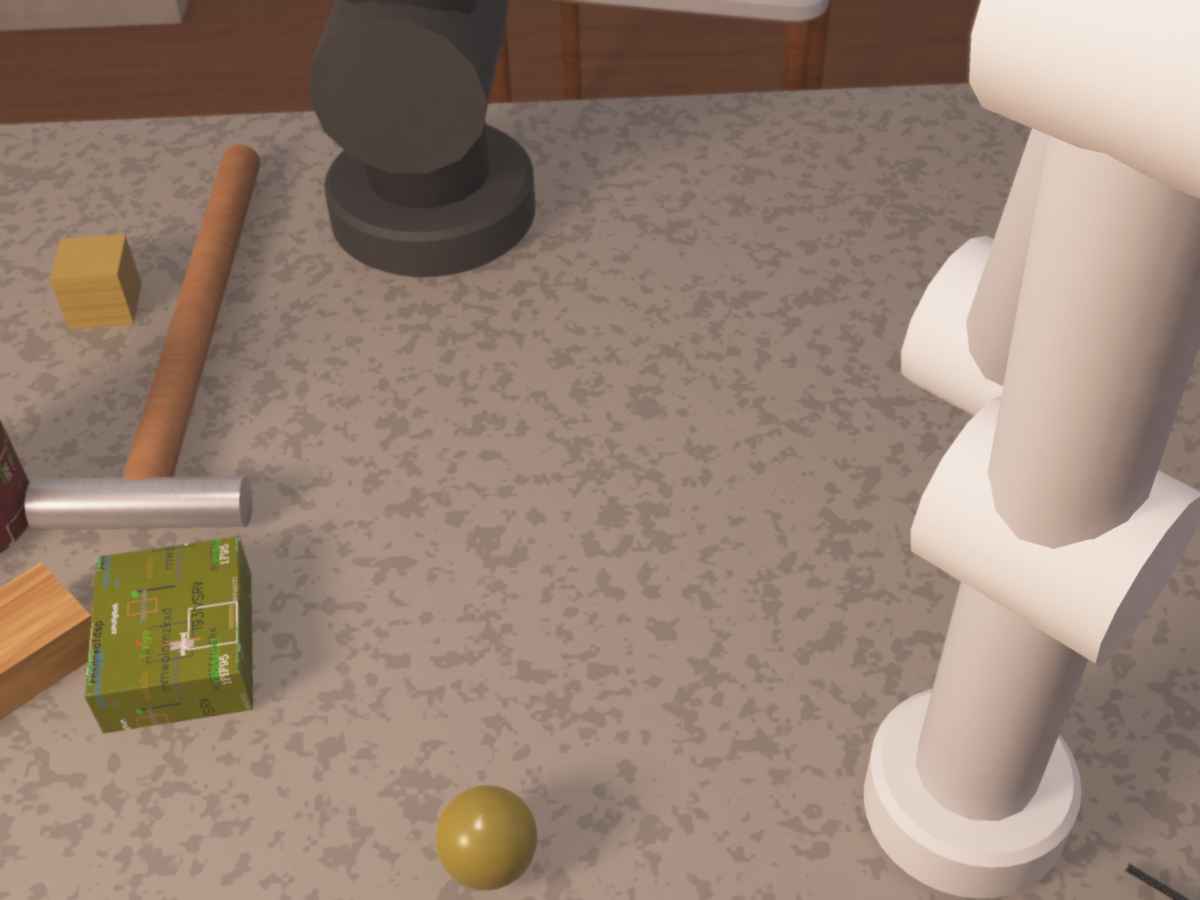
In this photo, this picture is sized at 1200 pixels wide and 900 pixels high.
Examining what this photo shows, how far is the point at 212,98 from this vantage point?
7.826ft

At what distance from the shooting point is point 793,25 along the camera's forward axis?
169.2 centimetres

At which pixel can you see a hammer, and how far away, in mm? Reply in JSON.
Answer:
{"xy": [170, 398], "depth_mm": 781}

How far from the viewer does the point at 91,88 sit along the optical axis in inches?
95.03

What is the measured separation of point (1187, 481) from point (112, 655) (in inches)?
21.71

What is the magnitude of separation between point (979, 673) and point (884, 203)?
479 mm

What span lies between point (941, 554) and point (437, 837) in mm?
244

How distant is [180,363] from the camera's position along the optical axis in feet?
2.62

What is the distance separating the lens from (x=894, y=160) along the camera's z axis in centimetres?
96.4

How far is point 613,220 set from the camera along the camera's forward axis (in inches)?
36.38

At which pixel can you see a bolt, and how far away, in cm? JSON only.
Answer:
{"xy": [1155, 883], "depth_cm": 59.4}

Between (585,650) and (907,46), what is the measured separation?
201.2 centimetres

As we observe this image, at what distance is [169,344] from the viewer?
812mm

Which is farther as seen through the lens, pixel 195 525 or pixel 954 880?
pixel 195 525

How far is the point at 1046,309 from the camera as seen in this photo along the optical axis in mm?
389

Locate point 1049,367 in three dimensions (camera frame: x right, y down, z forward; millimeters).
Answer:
(127, -23, 401)

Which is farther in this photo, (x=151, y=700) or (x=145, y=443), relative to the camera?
(x=145, y=443)

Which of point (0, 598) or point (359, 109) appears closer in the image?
point (0, 598)

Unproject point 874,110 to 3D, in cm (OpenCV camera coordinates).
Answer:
(19.4, -24.0, 100.6)
